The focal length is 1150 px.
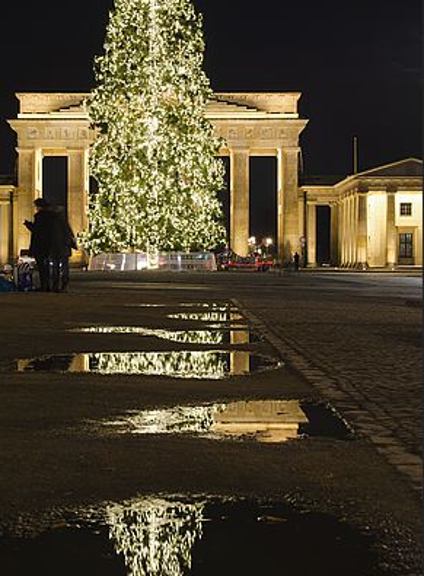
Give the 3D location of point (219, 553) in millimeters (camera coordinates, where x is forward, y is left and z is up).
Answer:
(4869, -30, -1115)

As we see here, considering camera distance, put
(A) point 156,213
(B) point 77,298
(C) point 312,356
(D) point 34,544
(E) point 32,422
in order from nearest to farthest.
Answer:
(D) point 34,544
(E) point 32,422
(C) point 312,356
(B) point 77,298
(A) point 156,213

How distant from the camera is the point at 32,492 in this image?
6.11 m

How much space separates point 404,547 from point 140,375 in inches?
270

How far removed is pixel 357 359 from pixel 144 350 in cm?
272

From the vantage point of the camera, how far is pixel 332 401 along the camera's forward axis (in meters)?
9.86

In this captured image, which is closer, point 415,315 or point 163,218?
point 415,315

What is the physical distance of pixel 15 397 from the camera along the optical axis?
32.6 feet

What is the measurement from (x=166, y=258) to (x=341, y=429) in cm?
5148

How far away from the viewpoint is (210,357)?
13736mm

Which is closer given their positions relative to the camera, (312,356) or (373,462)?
(373,462)

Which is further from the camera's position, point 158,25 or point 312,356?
point 158,25

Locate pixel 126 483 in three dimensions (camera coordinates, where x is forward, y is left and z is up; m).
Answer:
(6.34, 0.47, -1.07)

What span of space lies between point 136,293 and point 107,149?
2334 cm

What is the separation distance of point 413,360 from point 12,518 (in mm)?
8800

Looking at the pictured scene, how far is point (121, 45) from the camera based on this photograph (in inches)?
2212

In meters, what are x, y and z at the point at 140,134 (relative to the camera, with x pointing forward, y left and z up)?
(54.93, 3.42, 7.33)

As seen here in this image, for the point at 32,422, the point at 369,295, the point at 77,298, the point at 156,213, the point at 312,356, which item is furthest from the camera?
the point at 156,213

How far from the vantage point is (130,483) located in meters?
6.33

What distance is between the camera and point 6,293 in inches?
1242

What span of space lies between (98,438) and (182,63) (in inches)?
1950

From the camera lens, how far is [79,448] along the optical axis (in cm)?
743

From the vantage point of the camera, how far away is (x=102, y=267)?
201ft
